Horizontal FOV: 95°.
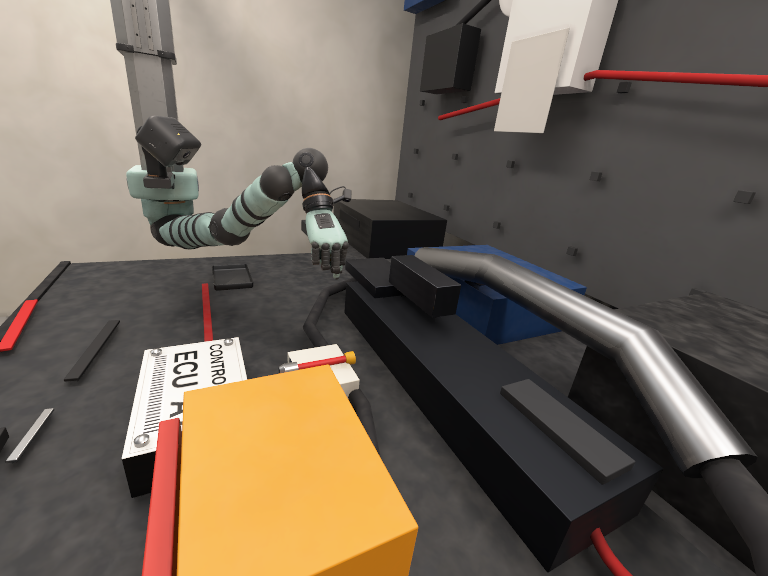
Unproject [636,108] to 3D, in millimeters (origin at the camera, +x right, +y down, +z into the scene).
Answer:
(945, -672, 1319)

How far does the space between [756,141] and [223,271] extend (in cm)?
188.2

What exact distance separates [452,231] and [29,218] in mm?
2777

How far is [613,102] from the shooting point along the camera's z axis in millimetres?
1390

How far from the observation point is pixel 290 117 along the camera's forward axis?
2744 mm

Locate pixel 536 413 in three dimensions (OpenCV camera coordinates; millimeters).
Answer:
(288, 237, 665)

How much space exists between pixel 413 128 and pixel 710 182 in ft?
6.390

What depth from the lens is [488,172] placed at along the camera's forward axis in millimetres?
2022

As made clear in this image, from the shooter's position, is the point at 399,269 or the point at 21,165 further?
the point at 21,165

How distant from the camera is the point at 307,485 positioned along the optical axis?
1.119 feet

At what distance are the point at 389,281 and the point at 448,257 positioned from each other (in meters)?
0.238

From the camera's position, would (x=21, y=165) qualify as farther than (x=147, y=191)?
Yes

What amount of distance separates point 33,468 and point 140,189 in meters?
0.727

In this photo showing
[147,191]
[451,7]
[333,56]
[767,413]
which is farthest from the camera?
[333,56]

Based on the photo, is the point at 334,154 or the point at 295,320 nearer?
the point at 295,320

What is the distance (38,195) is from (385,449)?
2878 mm

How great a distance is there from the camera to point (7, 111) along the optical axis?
6.815 ft

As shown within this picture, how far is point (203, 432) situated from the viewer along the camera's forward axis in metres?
0.387

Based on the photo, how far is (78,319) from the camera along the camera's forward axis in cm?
105.7

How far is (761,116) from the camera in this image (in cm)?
103.1

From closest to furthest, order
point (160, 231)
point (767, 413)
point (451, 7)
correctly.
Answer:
point (767, 413)
point (160, 231)
point (451, 7)

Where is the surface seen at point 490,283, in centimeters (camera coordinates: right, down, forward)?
(31.3, -1.3, 103.5)

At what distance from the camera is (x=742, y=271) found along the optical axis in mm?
1096
